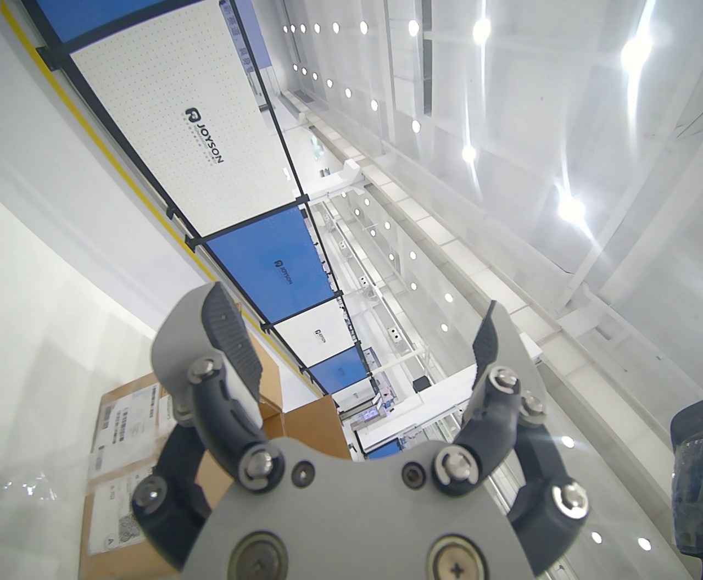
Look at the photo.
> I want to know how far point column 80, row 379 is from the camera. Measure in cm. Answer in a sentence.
Measured from the camera, point column 80, row 379 is 34.6cm away.
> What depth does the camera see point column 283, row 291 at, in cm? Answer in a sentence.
The camera is separated from point column 283, row 291 by 315.9cm.
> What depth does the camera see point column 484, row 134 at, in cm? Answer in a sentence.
Looking through the camera, point column 484, row 134 is about 491.6cm away.
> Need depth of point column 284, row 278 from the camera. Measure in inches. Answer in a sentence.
From where the picture was taken, point column 284, row 278 is about 119.0in away.
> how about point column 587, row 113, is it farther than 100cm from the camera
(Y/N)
Y
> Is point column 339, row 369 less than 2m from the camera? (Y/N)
N
